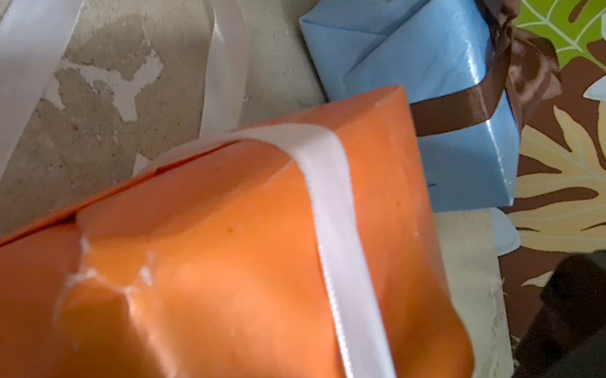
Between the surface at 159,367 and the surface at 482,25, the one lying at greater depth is the surface at 482,25.
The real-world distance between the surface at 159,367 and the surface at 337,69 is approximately 231 mm.
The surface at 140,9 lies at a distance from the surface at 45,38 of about 48 mm.
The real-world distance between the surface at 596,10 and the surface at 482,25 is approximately 459 mm.
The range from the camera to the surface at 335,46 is 269 mm.
